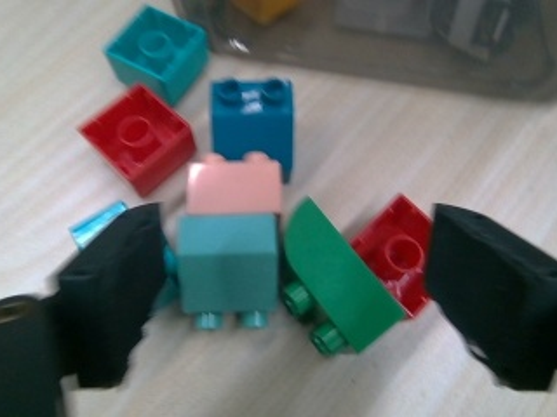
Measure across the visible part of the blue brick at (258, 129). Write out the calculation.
Real span ≈ 3.1 cm
Edge pixels: (211, 129), (293, 129)
Span in pixels = 293 - 211 = 82 px
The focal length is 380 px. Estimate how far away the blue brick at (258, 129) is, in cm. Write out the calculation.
Depth = focal length * real span / span in pixels = 380 * 3.1 / 82 = 14.4 cm
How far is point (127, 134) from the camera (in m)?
0.150
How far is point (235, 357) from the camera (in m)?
0.138
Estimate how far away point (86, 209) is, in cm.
15.8
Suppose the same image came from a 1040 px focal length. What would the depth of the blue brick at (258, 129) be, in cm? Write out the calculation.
Depth = focal length * real span / span in pixels = 1040 * 3.1 / 82 = 39.3 cm
